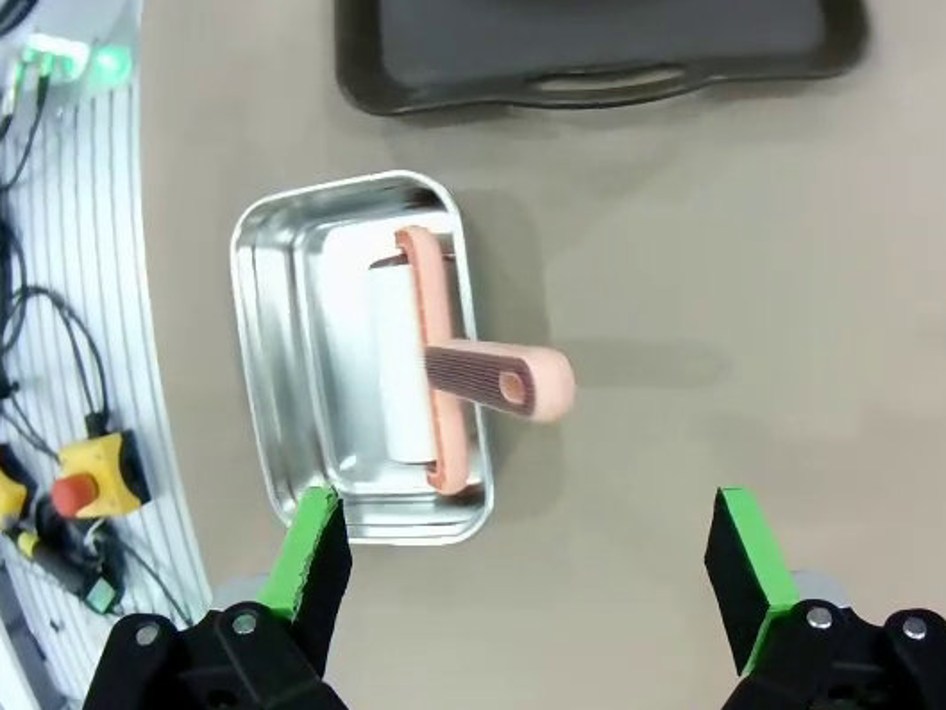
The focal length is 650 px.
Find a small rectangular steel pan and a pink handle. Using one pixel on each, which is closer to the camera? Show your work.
Small rectangular steel pan: at (283, 346), depth ≈ 35.2 cm
Pink handle: at (498, 378), depth ≈ 23.3 cm
Comparison: 23.3 < 35.2
Closer to the camera: pink handle
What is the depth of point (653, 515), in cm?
35.2
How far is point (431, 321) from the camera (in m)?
0.298
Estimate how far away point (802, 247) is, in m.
0.325
